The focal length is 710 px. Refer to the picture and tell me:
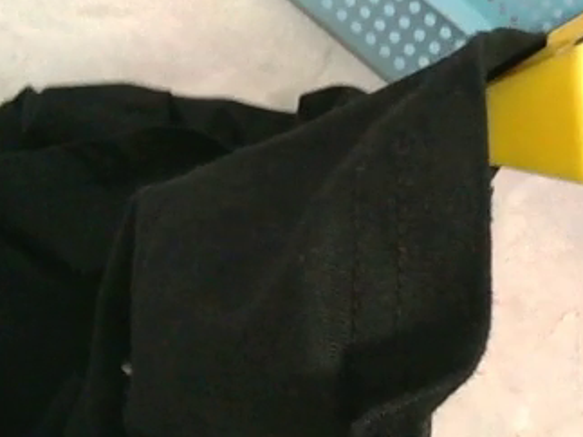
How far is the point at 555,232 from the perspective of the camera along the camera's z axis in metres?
0.561

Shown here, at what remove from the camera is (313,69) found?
551 millimetres

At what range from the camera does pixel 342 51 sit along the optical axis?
0.579 meters

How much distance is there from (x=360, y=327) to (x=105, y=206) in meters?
0.254

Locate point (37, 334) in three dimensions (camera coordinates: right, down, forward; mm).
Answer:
(-105, 48, 300)

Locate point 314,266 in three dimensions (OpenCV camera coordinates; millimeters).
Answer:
(4, 8, 111)

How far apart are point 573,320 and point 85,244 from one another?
1.185ft

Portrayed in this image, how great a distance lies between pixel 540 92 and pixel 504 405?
0.319 meters

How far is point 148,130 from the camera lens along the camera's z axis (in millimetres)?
368

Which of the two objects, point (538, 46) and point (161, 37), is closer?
point (538, 46)

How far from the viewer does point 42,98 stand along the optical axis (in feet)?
1.271

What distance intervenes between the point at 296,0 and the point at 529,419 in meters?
0.367

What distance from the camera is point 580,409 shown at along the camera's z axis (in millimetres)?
460

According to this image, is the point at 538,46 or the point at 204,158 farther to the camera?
the point at 204,158

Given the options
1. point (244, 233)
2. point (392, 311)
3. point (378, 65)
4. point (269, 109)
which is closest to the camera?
point (392, 311)

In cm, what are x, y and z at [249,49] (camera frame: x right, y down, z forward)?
(-2.9, -12.3, 53.2)

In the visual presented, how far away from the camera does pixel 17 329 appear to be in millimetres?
296

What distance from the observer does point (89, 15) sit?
0.485 metres

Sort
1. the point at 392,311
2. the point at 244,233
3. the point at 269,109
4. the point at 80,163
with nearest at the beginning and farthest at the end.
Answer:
the point at 392,311 < the point at 244,233 < the point at 80,163 < the point at 269,109

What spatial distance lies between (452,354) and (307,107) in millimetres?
402

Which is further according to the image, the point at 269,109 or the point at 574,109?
the point at 269,109

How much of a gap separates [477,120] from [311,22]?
1.637 feet

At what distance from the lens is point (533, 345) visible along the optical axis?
477 mm
